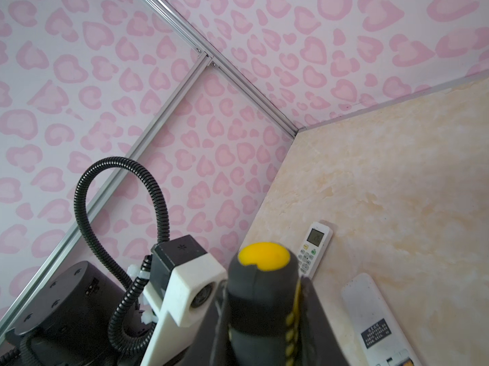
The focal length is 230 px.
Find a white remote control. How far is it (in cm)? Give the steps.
Position in the image: (382, 338)
Edges: (358, 338), (394, 317)
Size in the image = sqrt((394 - 358)^2 + (338 - 317)^2) = 42 px
True size ≈ 5.4 cm
Distance from the camera = focal length * true size / size in the image = 230 * 5.4 / 42 = 29.6 cm
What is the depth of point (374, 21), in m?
0.442
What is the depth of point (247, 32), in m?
0.626
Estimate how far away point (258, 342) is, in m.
0.071
